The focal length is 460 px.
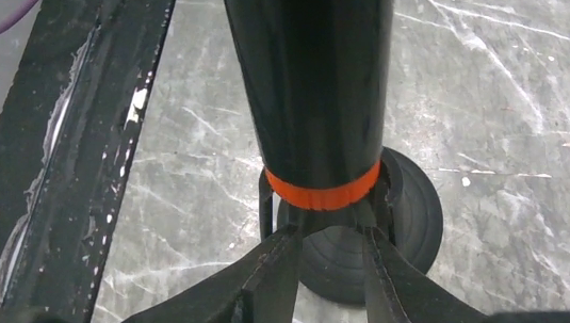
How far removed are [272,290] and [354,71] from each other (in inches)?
2.28

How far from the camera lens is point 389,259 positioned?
0.358 ft

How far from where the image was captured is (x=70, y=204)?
1.212 feet

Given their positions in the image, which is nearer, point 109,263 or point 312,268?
point 312,268

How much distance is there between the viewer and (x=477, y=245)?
0.303m

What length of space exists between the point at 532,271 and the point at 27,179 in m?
0.379

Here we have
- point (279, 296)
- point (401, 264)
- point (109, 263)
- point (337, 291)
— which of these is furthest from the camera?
point (109, 263)

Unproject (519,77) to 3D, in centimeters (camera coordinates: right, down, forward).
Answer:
(18.4, -6.7, 34.5)

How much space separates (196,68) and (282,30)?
12.98 inches

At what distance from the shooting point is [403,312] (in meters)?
0.077

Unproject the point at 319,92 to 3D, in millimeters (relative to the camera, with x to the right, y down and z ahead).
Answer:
(7, -14, 93)

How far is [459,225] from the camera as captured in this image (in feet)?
1.019

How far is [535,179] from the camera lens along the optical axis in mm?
313

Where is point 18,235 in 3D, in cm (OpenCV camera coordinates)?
(-19.5, 5.5, 36.5)

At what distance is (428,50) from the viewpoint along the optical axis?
368 millimetres

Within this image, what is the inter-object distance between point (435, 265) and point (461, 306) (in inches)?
9.51

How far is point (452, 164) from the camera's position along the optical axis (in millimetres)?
328

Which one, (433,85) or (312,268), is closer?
(312,268)

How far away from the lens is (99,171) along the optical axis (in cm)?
37.7

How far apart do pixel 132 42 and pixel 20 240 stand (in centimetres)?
18.2

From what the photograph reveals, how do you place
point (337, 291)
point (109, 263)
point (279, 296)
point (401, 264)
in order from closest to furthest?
point (401, 264) → point (279, 296) → point (337, 291) → point (109, 263)

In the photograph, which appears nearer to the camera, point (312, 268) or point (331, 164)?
point (331, 164)

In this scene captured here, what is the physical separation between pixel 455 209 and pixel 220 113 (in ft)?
0.645
